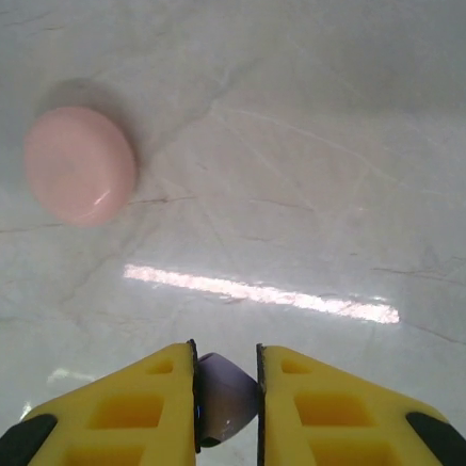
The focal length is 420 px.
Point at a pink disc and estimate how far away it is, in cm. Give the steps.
Position in the image: (79, 159)
Edge pixels: (36, 122), (120, 207)
Size in the image = √((120 - 36)² + (207 - 122)²) = 120 px
True size ≈ 4.7 cm
Depth = focal length · true size / size in the image = 420 · 4.7 / 120 = 16.4 cm
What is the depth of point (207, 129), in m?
0.163
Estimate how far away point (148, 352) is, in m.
0.209
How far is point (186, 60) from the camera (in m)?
0.157
